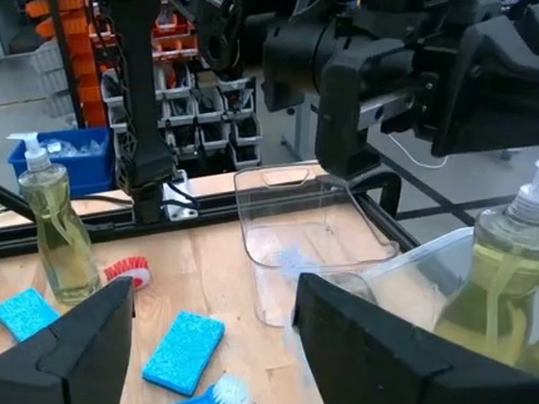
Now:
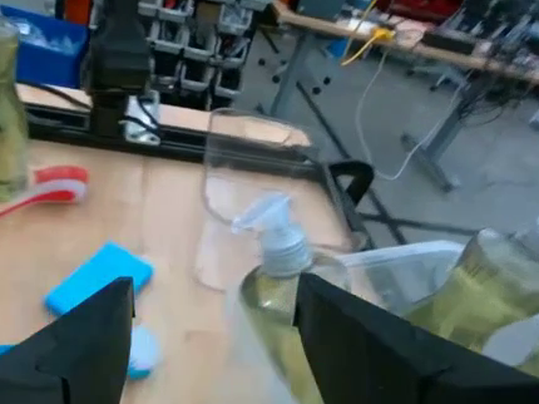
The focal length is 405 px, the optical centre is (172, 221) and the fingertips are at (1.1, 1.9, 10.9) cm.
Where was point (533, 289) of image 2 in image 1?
out of view
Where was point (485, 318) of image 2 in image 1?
[520, 281]
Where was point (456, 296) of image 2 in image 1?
[488, 270]
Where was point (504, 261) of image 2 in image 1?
[509, 233]
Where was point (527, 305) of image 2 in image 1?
out of view
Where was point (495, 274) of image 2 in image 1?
[507, 245]
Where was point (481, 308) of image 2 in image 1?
[512, 274]
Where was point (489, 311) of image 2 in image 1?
[520, 276]
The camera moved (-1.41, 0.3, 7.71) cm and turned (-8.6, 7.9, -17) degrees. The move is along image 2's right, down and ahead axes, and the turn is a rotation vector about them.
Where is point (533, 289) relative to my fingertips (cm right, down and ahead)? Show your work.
Same point in image 1: out of view, so can't triangulate
Depth ≈ 25.0 cm
Right of the camera ≈ 22.7 cm
Down from the camera ≈ 4.3 cm
Offset = (right, down, depth) − fingertips = (22.7, 4.3, 25.0) − (1.1, 1.9, 10.9) = (21.6, 2.4, 14.1) cm
If I closed now, would that point be between the fingertips? no
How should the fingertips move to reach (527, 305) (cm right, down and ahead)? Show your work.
Same point in image 1: out of view, so can't triangulate
Depth ≈ 25.5 cm
Right of the camera ≈ 22.7 cm
Down from the camera ≈ 5.4 cm
Offset = (right, down, depth) − fingertips = (22.7, 5.4, 25.5) − (1.1, 1.9, 10.9) = (21.6, 3.5, 14.6) cm
If I closed now, would that point be between the fingertips? no
